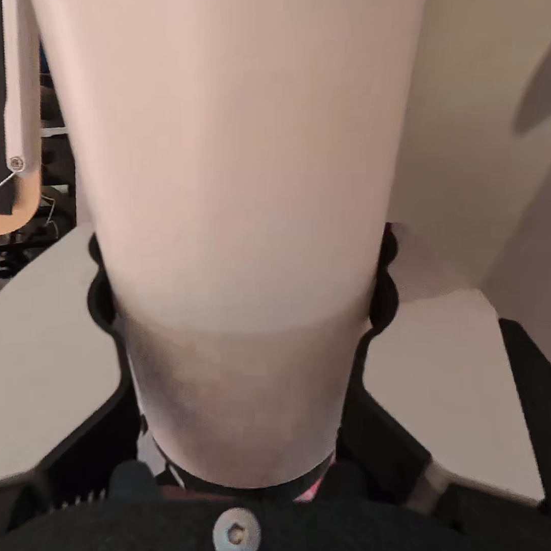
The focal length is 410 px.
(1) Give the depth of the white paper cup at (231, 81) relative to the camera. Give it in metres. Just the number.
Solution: 0.060
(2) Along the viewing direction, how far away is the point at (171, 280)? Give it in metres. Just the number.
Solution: 0.082
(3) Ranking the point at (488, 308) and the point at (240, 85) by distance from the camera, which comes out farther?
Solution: point at (488, 308)
